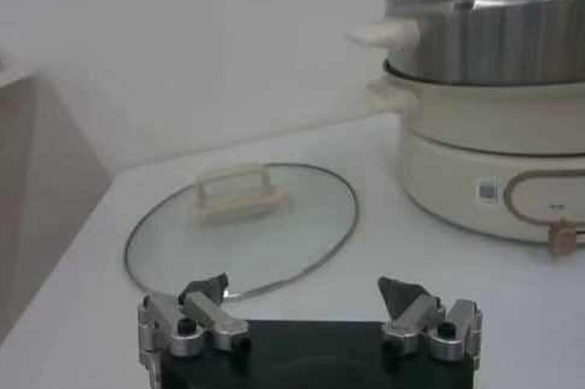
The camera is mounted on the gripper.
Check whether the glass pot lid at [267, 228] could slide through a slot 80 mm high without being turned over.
Yep.
